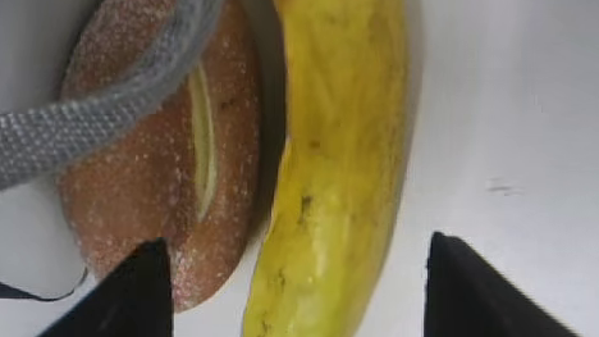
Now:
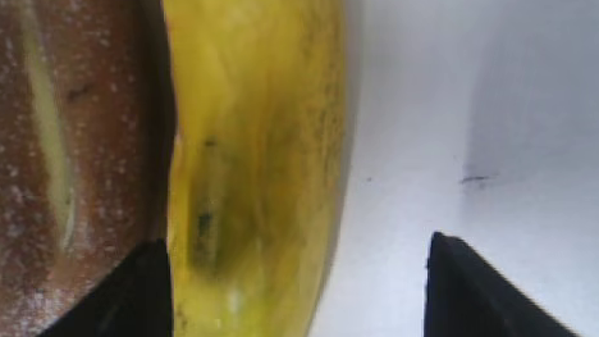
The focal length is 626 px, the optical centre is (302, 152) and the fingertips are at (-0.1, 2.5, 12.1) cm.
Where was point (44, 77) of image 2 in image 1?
[201, 93]
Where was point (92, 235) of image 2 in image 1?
[227, 206]
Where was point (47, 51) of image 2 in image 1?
[208, 75]
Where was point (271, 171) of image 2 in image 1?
[358, 167]
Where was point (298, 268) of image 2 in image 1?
[371, 244]
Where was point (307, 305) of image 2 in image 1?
[370, 280]
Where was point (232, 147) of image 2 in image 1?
[331, 149]
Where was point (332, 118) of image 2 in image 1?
[399, 136]
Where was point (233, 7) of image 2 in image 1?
[339, 51]
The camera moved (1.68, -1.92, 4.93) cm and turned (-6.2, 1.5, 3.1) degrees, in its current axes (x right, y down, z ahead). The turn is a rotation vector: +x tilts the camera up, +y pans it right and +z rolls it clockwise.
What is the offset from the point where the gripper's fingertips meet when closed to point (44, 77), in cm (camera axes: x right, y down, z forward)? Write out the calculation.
In image 1: (201, 93)
Lens distortion: small
Corrected for the turn = (201, 93) rotated by (6.2, -1.5, -3.1) degrees = (177, 29)
Parallax in x = 177 - 44 = 133 px
Pixels from centre = 177 - 302 = -125 px
Depth = (focal length × move right - pixels from centre × move ahead) / parallax = (626 × 1.68 - (-125) × 4.93) / 133 = (1051.68 - (-616.25)) / 133 = 1667.93 / 133 = 12.5 cm
Right of the camera = (x - centre x) × depth / focal length = (44 - 302) × 12.5 / 626 = -5.2 cm
Down from the camera = (y - centre y) × depth / focal length = (77 - 152) × 12.5 / 626 = -1.5 cm
From the fingertips = (right, down, depth) - fingertips = (-5.2, -1.5, 12.5) - (-0.1, 2.5, 12.1) = (-5.1, -4.0, 0.4) cm
Between the fingers? no
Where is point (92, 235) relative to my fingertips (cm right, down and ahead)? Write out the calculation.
In image 1: (227, 206)
Lens distortion: small
Corrected for the turn = (227, 206) rotated by (6.2, -1.5, -3.1) degrees = (212, 143)
Parallax in x = 212 - 92 = 120 px
Pixels from centre = 212 - 302 = -90 px
Depth = (focal length × move right - pixels from centre × move ahead) / parallax = (626 × 1.68 - (-90) × 4.93) / 120 = (1051.68 - (-443.7)) / 120 = 1495.38 / 120 = 12.5 cm
Right of the camera = (x - centre x) × depth / focal length = (92 - 302) × 12.5 / 626 = -4.2 cm
Down from the camera = (y - centre y) × depth / focal length = (235 - 152) × 12.5 / 626 = 1.7 cm
From the fingertips = (right, down, depth) - fingertips = (-4.2, 1.7, 12.5) - (-0.1, 2.5, 12.1) = (-4.1, -0.8, 0.4) cm
Between the fingers? maybe
